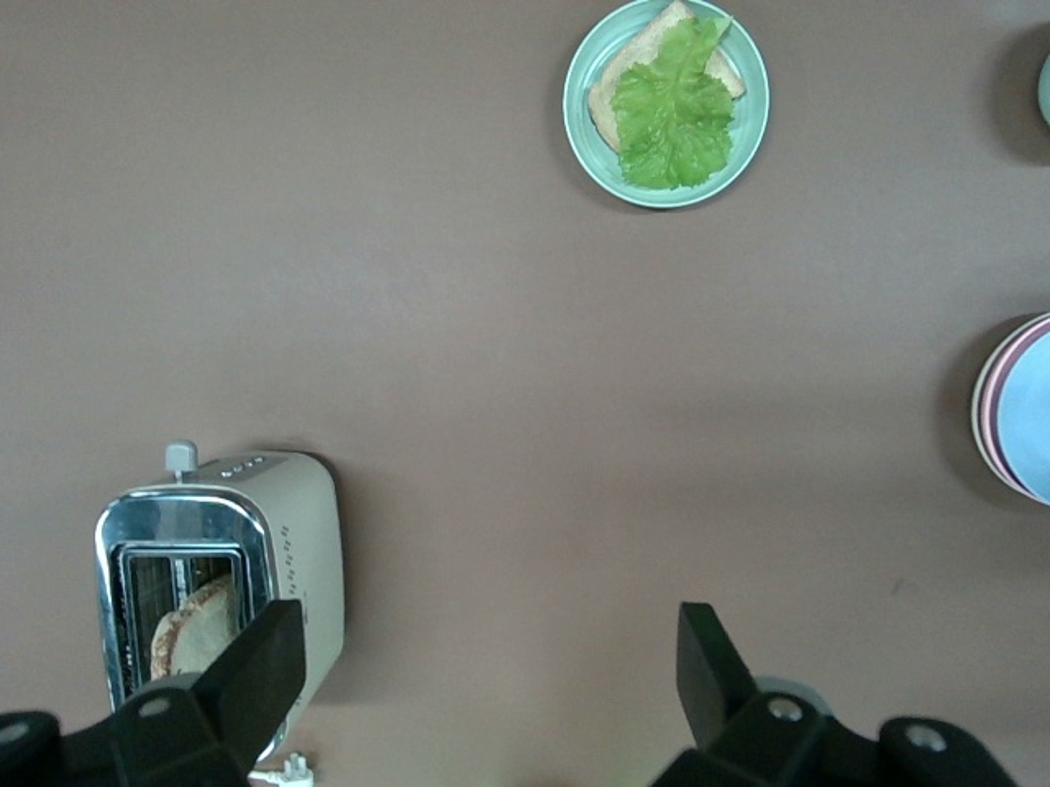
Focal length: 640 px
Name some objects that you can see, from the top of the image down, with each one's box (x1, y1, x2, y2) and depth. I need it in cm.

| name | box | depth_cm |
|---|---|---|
| mint green plate | [563, 0, 769, 208] | 61.6 |
| bread slice | [587, 0, 745, 152] | 60.5 |
| green lettuce leaf | [612, 18, 733, 189] | 60.6 |
| white toaster | [95, 441, 345, 759] | 51.8 |
| bread slice | [151, 575, 238, 679] | 49.7 |

